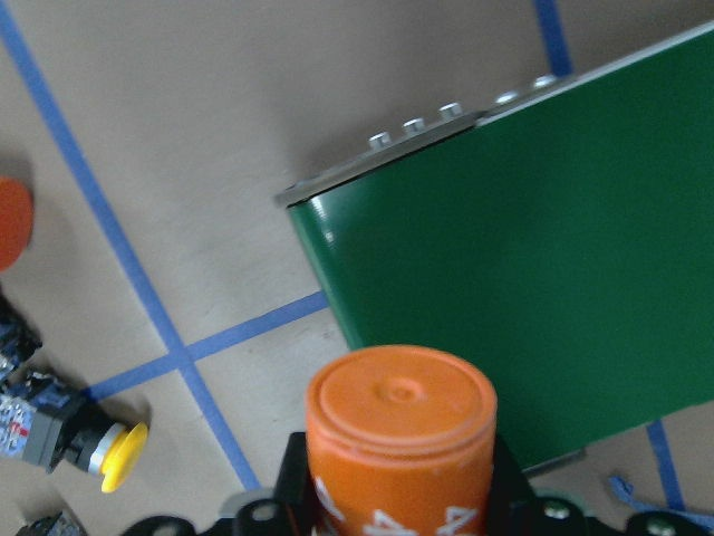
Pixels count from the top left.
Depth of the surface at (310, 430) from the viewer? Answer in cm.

~12.4 cm

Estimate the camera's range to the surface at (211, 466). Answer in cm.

~31.3 cm

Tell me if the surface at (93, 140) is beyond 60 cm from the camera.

no

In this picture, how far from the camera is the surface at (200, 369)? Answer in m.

~0.294 m

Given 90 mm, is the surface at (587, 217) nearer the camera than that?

no

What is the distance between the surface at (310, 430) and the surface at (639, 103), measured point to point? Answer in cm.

~16.5 cm

